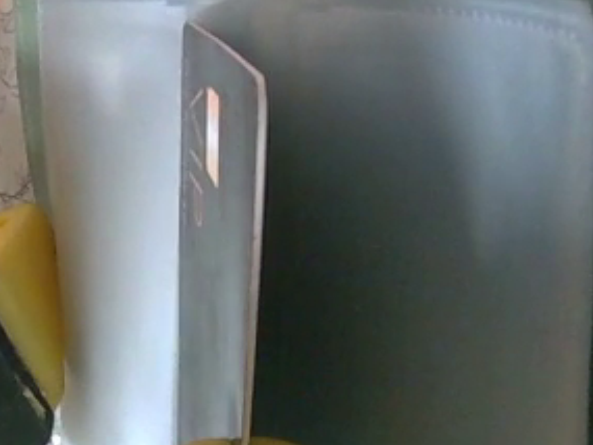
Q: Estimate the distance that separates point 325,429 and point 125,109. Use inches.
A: approx 2.5 inches
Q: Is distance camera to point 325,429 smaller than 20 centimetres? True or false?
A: True
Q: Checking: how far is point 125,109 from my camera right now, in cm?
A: Roughly 13.6 centimetres from the viewpoint.
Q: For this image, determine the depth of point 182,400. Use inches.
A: About 5.3 inches from the camera.
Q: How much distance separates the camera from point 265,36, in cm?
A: Roughly 10.4 centimetres.
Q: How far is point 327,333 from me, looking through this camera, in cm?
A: Estimated at 10.3 centimetres.
